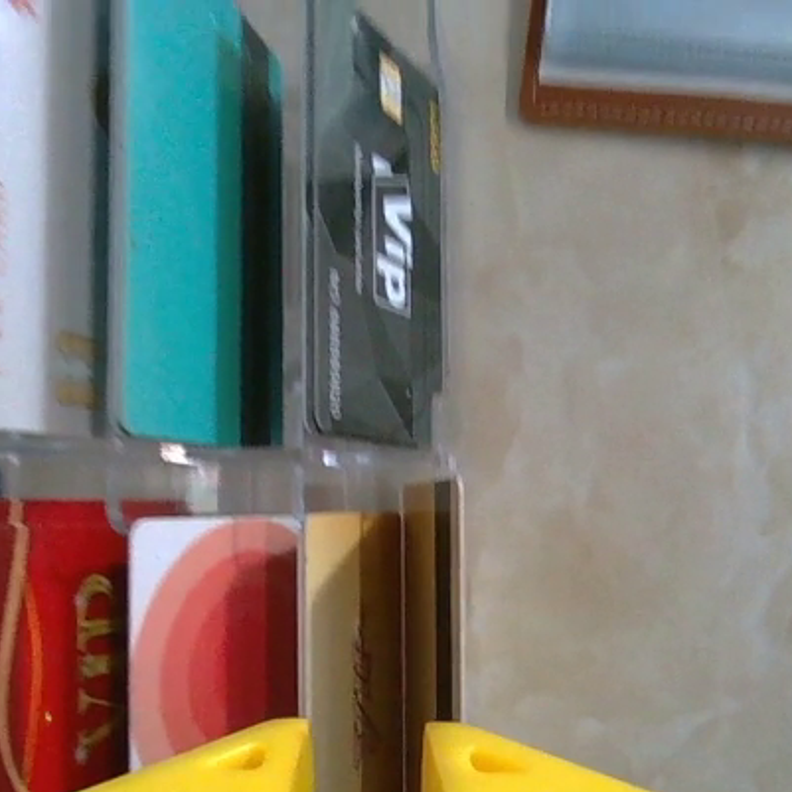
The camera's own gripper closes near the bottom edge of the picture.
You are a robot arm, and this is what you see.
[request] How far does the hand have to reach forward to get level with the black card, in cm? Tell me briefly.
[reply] Around 8.1 centimeters to go.
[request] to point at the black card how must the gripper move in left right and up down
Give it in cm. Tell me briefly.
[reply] Approximately 0.2 centimeters to the right and 2.5 centimeters up.
